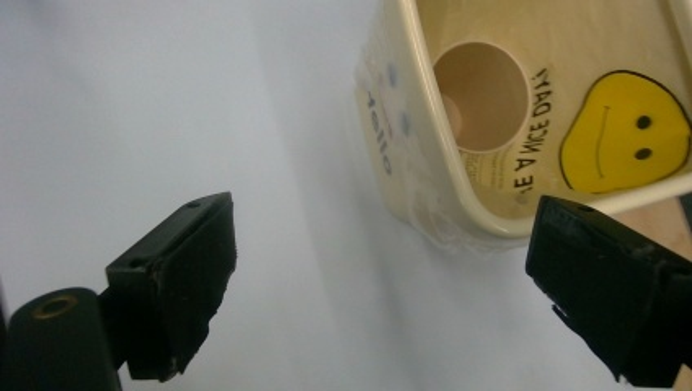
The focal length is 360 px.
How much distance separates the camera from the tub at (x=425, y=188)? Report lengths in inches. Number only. 7.4
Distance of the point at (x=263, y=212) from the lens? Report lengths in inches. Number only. 11.2
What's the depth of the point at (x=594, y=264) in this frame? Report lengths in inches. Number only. 2.9
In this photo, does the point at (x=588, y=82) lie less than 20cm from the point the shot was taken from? No.
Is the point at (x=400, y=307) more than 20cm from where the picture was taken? Yes.
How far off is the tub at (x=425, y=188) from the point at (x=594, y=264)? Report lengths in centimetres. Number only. 11.6
